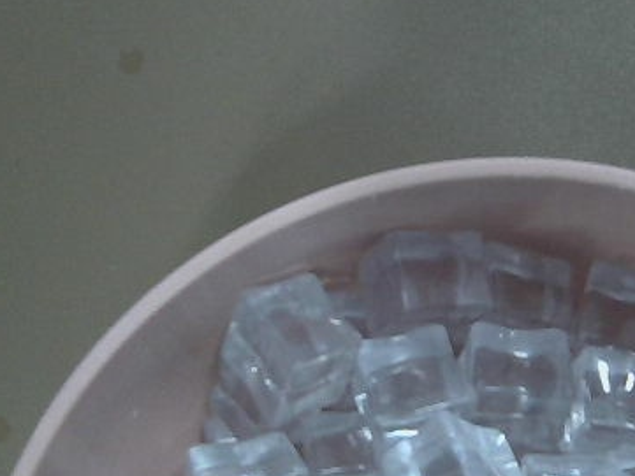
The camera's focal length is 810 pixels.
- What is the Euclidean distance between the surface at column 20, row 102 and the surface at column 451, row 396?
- Around 0.162 metres.
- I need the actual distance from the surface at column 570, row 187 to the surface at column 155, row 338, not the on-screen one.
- Around 0.085 metres.
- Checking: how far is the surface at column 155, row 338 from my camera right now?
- It's roughly 0.161 metres from the lens.
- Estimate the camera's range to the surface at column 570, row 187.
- About 0.149 metres.
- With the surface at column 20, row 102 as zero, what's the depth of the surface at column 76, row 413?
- That's about -0.104 metres.
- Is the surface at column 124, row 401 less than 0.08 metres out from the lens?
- no
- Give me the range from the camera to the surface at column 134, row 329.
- The camera is 0.151 metres from the surface at column 134, row 329.
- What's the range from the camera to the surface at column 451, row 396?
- About 0.177 metres from the camera.
